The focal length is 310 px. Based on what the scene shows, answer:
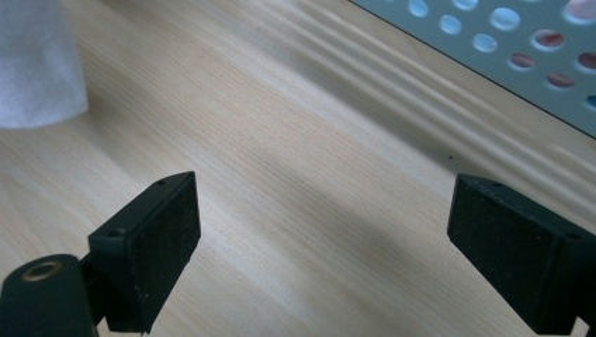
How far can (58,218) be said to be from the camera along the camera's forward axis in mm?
160

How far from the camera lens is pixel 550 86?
0.118 meters

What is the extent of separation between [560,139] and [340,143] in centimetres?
9.4

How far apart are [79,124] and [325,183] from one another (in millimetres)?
139

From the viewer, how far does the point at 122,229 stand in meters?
0.062

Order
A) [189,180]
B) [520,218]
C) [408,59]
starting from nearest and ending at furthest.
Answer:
[520,218]
[189,180]
[408,59]

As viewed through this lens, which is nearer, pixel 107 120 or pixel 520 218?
pixel 520 218

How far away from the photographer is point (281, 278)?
0.457 ft

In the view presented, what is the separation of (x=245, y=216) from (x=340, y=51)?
0.309ft

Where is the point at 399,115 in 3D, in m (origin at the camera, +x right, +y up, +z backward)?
(0.048, 0.024, -0.143)

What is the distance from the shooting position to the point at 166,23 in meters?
0.169

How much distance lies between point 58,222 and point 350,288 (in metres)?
0.154

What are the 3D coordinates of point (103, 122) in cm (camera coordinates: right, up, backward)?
(-10.6, 2.5, -16.5)

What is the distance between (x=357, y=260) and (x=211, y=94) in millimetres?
109

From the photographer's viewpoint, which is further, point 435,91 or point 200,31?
point 200,31

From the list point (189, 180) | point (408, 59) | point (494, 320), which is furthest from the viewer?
point (408, 59)

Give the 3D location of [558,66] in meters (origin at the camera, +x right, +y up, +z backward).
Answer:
(0.092, 0.036, -0.107)

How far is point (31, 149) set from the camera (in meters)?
0.169

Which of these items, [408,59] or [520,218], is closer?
[520,218]

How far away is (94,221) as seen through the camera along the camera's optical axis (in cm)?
15.7

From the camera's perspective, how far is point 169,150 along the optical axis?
0.515 ft

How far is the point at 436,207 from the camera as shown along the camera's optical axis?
0.441 feet

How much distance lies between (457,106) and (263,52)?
9.8cm
